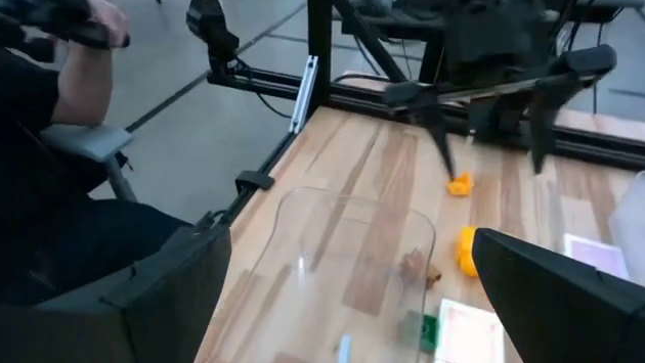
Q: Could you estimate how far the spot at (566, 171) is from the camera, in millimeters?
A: ~571 mm
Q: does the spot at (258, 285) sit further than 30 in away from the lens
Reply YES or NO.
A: NO
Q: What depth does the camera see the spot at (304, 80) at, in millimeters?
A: ~654 mm
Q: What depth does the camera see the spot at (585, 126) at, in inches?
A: ~26.0 in
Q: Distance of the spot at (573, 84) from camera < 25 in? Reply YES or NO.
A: YES
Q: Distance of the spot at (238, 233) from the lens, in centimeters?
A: ~47.0 cm
